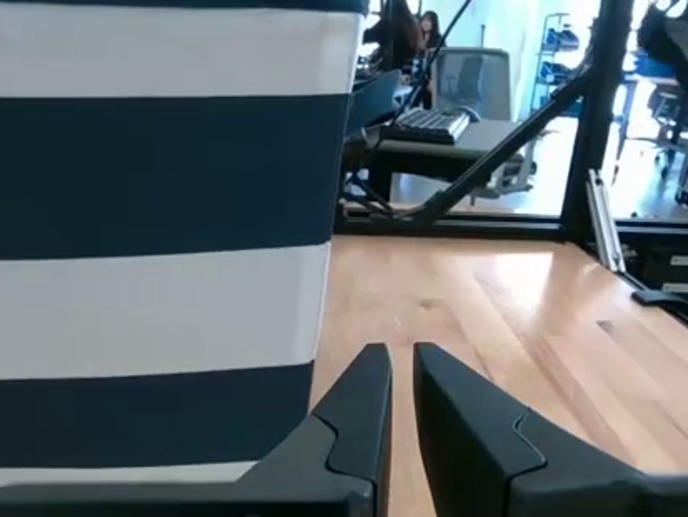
1. the surface at (240, 466) further from lens than the surface at (567, 397)
(yes/no)
no
2. Between the surface at (182, 262) and the surface at (35, 139), how far is it?
69 millimeters
3. Depth-wise, which is further back, the surface at (280, 391) or the surface at (182, 262)?
the surface at (280, 391)
4. For the log: distance between the surface at (280, 391) and the surface at (567, 397)?
255 millimeters
5. Relative to the camera, is the surface at (294, 9) nearer than the surface at (152, 272)? (yes/no)
yes
